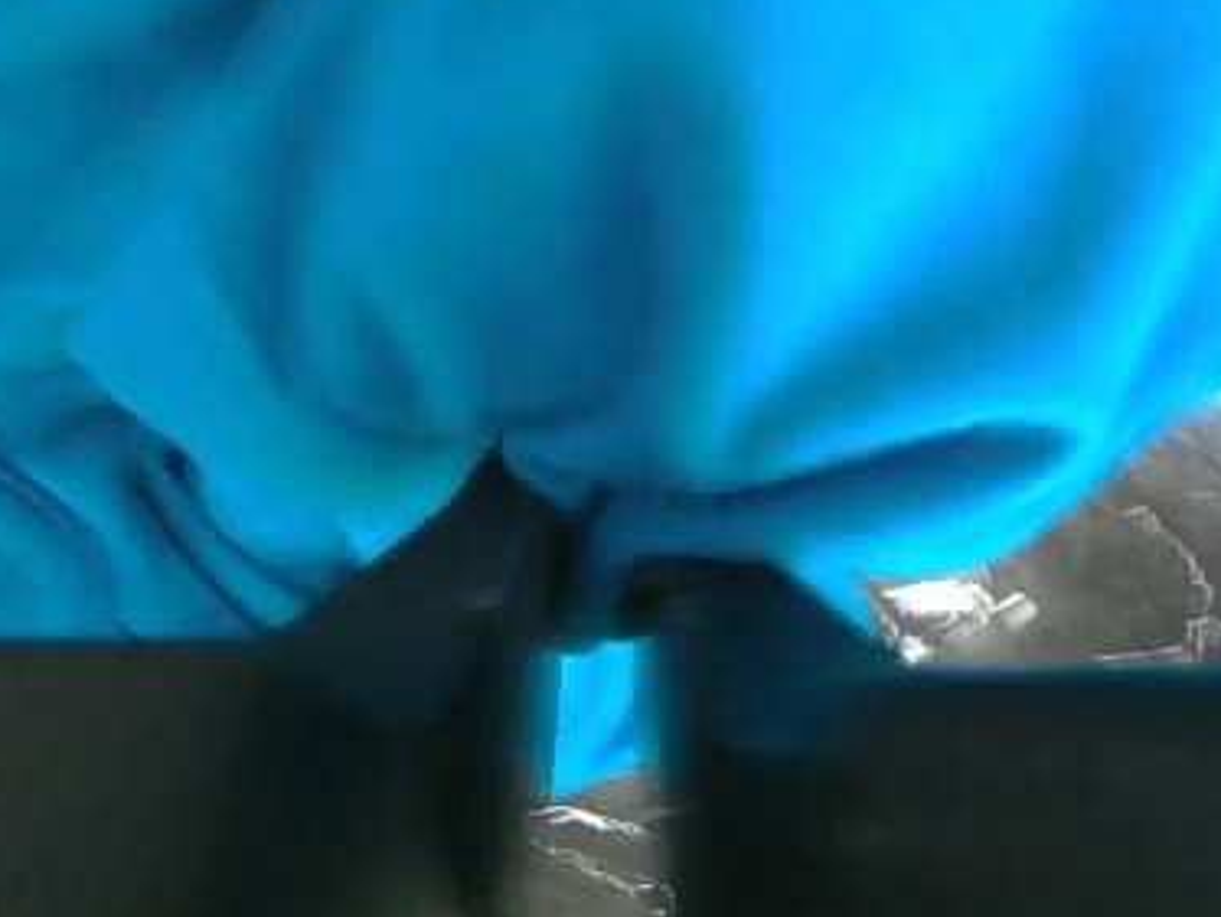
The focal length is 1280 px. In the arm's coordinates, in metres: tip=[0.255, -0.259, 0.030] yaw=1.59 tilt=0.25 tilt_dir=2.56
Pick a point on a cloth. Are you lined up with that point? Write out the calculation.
Cloth: pixel (732, 8)
Where the gripper would land: (580, 365)
Error right in the image ≈ 0.010 m
Error up in the image ≈ 0.060 m
Image right, in the arm's axes = (cos(yaw), sin(yaw)) = (cos(1.59), sin(1.59)) = (-0.019, 1.000)
Image up, in the arm's axes = (-sin(yaw), cos(yaw)) = (-1.000, -0.019)
Move = error right × image right + error up × image up = 0.010 × (-0.019, 1.000) + 0.060 × (-1.000, -0.019) = (-0.060, 0.009) m
New position = tip + move = (0.255, -0.259) + (-0.060, 0.009) = (0.195, -0.250) m
Distance to move = √((-0.060)² + 0.009²) = 0.061 m
Lined up (within 0.02 m)? 0.061 ≥ 0.02, so no
